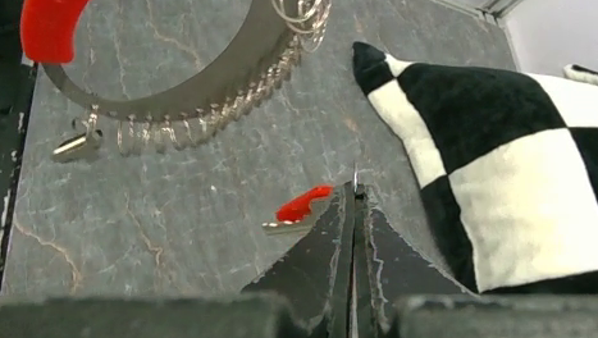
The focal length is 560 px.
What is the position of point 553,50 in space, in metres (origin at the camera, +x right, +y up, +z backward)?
(0.429, 0.199, -0.879)

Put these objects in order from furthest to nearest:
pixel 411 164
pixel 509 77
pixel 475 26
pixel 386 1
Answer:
pixel 475 26
pixel 386 1
pixel 411 164
pixel 509 77

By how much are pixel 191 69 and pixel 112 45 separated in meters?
0.079

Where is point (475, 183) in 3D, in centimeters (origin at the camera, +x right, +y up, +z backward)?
(19.6, -1.6, -59.8)

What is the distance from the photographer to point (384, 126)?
2.258 feet

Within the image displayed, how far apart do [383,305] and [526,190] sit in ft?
1.756

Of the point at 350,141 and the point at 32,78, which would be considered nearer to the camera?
the point at 32,78

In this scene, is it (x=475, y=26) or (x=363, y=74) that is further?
(x=475, y=26)

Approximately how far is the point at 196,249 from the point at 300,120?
195 millimetres

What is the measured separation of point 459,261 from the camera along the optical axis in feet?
2.049

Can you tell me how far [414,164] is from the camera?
2.198ft

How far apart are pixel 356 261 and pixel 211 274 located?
16.81 inches

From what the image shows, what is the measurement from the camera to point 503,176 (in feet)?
1.881

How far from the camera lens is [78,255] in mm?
463

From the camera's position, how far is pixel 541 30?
2.975ft

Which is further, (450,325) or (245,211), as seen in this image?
(245,211)

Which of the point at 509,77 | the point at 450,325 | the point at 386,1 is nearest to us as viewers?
the point at 450,325

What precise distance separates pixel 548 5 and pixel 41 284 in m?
0.852

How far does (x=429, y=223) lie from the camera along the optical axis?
2.137 ft

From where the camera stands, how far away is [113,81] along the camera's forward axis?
53.9 centimetres

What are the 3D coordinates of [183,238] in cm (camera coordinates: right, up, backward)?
(-10.0, -6.1, -50.8)

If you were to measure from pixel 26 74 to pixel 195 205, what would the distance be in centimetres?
18.3

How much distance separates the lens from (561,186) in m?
0.540
